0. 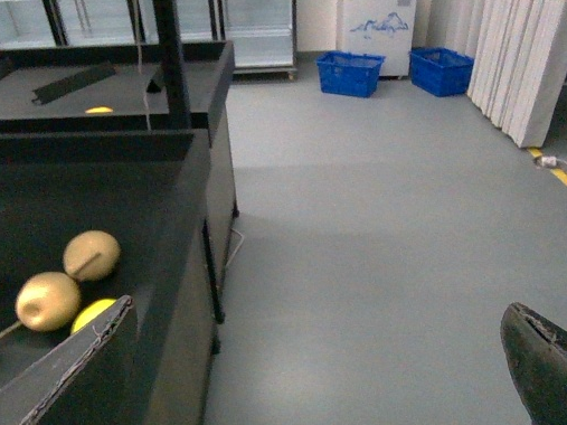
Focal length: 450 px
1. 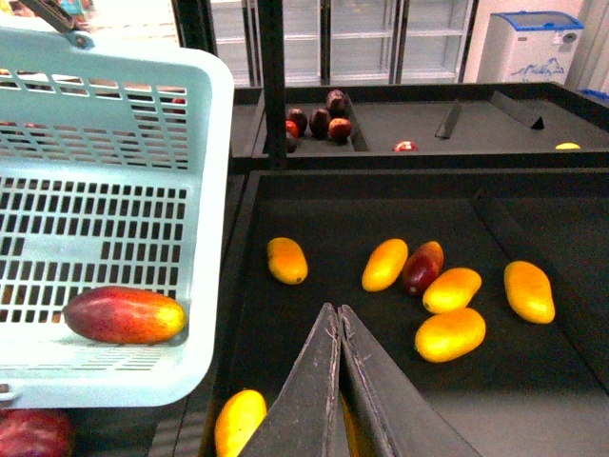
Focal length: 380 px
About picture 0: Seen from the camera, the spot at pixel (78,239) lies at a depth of 719 mm.
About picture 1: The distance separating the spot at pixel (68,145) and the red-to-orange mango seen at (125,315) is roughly 211 mm.
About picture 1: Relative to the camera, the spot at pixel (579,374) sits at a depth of 527 mm.
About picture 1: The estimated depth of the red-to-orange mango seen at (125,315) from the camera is 366 mm.
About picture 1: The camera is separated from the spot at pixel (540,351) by 557 mm.
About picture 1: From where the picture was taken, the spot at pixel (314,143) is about 1183 mm away.
